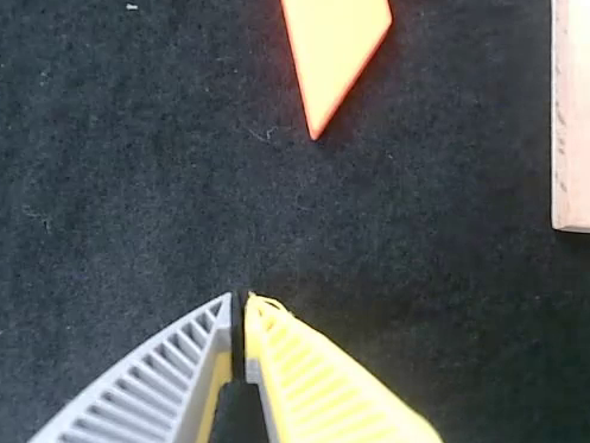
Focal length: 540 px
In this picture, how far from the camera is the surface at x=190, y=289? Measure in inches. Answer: approx. 5.2 inches
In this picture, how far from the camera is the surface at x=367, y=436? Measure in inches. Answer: approx. 3.3 inches
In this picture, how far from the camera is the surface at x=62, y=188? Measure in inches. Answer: approx. 5.3 inches
